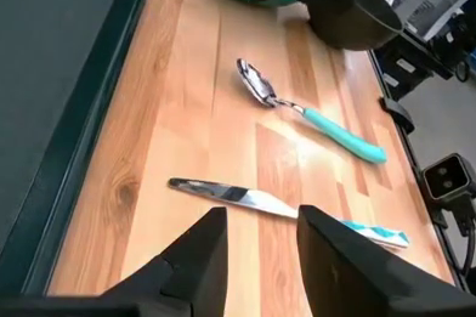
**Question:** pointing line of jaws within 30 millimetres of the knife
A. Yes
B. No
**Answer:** B

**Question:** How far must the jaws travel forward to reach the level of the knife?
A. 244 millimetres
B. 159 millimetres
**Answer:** B

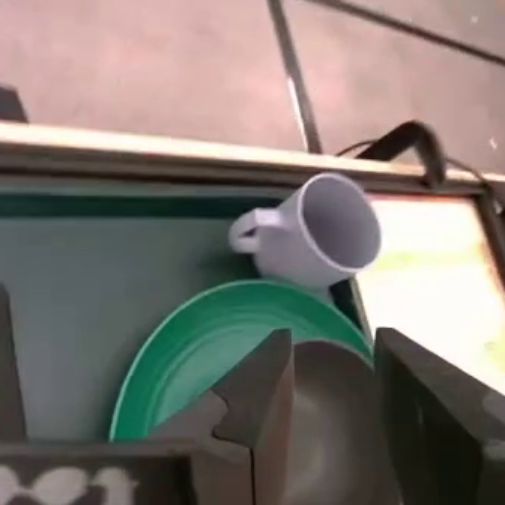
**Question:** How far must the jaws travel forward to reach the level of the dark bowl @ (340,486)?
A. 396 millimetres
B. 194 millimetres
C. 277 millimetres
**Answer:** B

